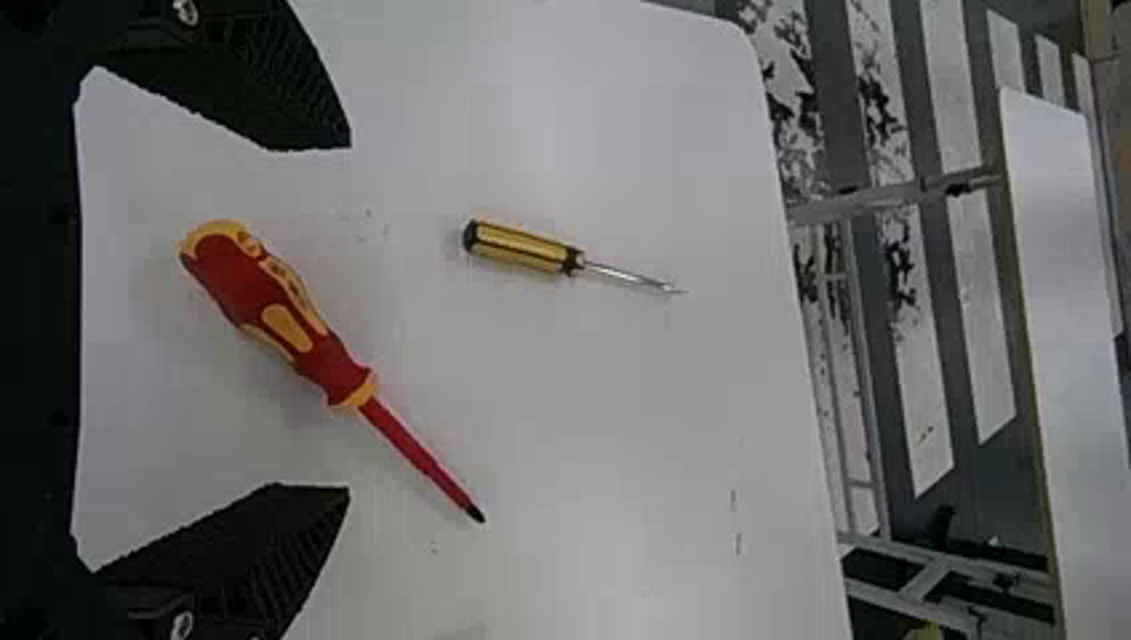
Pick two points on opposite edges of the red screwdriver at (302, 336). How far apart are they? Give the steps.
Physical size ≈ 19.8 cm
Edge pixels: (195, 229), (484, 517)
Size in pixels = √((484 − 195)² + (517 − 229)²) = 408 px
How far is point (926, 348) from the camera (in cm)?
243.0
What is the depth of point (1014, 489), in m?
2.96
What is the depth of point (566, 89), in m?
0.38
